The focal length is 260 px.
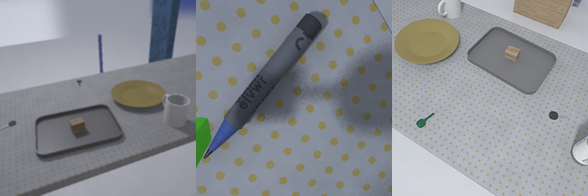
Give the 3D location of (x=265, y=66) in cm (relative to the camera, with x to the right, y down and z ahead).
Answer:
(-2.0, -2.2, 18.5)

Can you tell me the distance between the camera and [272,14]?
0.19 m

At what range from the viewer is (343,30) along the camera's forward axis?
0.20 meters

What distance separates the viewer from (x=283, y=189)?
208 mm

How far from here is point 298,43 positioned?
0.18 meters

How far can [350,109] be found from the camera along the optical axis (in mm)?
209

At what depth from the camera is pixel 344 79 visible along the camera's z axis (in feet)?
0.68

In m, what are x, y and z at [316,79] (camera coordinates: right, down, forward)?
(0.018, -0.014, 0.203)

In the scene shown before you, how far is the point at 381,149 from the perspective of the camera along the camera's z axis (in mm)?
217

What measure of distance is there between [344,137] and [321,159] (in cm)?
2.7

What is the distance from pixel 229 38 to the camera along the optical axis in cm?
19.1

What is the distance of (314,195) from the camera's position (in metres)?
0.21

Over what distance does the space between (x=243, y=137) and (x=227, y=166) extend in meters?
0.03

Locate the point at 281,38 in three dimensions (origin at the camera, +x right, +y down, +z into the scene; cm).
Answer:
(-0.9, -4.5, 19.6)
